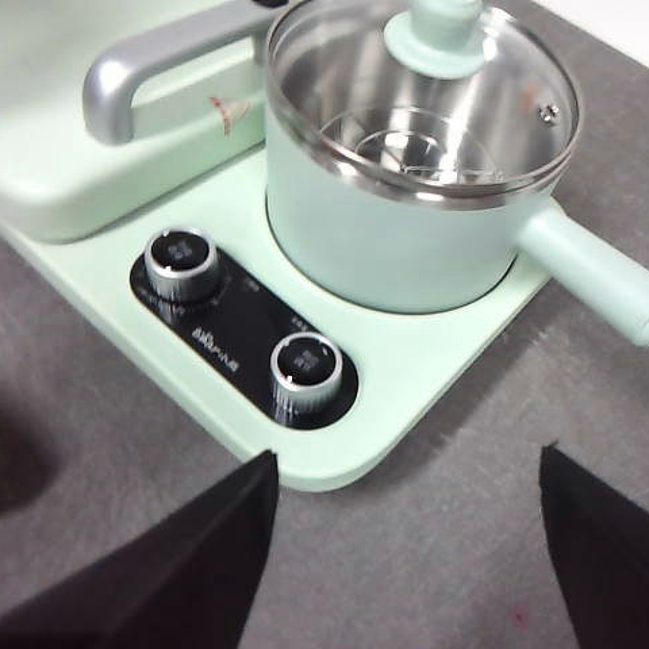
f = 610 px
The TCP must translate sideways to align with the pot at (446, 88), by 0.019 metres right.
Looking through the wrist camera, the vertical separation between the gripper's forward line and the pot is 0.071 metres up.
Looking down the gripper's axis, the fingertips are behind the pot by 0.225 metres.
